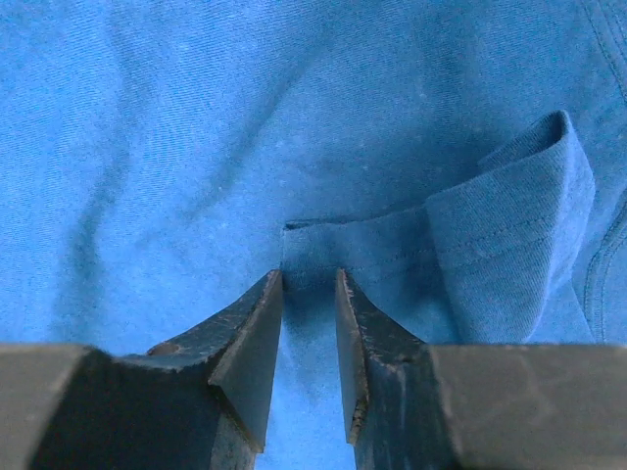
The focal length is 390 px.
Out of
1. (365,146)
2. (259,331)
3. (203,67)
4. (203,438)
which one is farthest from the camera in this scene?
(365,146)

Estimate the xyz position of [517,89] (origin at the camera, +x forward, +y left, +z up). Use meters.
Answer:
(0.140, -0.072, 0.052)

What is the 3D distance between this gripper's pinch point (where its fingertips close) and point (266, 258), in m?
0.021

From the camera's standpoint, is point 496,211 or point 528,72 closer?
point 496,211

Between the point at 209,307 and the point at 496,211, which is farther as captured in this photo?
the point at 209,307

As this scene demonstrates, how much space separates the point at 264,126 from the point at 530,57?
3.87 inches

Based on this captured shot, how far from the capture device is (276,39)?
121 mm

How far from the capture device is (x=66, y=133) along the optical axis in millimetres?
135

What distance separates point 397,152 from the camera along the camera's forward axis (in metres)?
0.146

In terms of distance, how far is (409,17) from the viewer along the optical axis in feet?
0.420

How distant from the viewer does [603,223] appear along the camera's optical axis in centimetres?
15.9

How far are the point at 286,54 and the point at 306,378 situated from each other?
0.131 metres

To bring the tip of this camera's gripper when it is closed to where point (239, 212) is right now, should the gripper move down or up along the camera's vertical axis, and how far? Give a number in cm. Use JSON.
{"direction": "up", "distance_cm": 2.6}

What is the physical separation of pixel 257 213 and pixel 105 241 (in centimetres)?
6.2

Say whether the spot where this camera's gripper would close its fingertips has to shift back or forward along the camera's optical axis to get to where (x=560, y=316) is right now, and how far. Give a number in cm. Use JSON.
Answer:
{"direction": "forward", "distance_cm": 2.4}

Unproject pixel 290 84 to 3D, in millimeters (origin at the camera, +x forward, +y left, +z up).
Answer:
(133, 11, 51)

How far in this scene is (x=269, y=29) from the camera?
118mm

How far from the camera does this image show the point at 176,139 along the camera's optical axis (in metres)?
0.135

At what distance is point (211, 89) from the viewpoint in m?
0.127

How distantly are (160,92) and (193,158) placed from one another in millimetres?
24

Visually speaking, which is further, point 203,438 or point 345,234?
point 345,234

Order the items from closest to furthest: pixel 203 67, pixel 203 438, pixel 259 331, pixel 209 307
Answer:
pixel 203 438 → pixel 259 331 → pixel 203 67 → pixel 209 307

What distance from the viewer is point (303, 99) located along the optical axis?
13.7cm

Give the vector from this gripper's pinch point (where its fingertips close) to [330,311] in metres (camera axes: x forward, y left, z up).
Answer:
(0.009, -0.009, -0.014)

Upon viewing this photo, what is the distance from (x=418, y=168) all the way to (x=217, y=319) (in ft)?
0.307

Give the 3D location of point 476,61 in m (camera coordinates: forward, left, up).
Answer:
(0.135, -0.055, 0.061)

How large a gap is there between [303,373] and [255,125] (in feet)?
0.348
